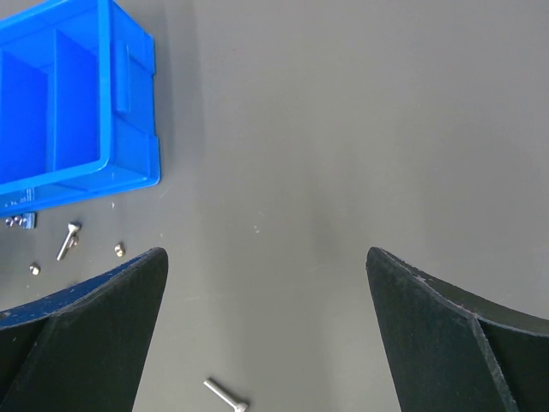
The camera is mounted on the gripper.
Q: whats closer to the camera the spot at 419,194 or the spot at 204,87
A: spot at 419,194
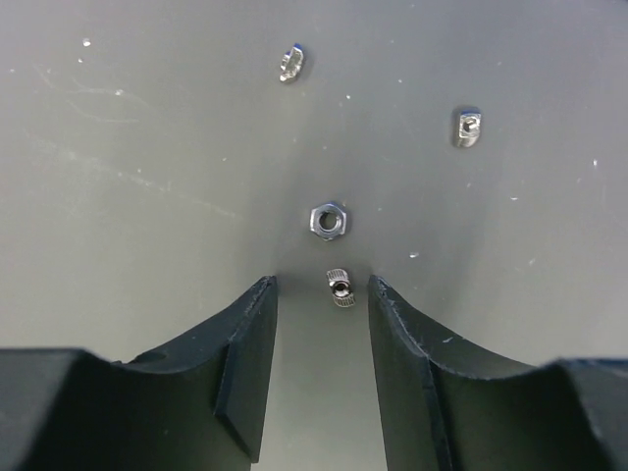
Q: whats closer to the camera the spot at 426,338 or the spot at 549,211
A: spot at 426,338
